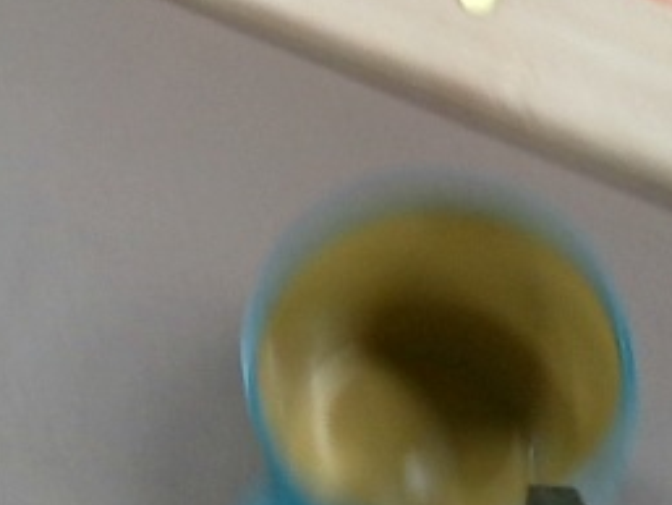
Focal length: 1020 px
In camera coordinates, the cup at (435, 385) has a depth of 0.293 m.
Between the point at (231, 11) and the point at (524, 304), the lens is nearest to the point at (524, 304).
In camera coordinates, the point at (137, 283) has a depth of 0.328 m.
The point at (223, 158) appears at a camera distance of 0.349 m.
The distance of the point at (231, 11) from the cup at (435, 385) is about 0.162 m.
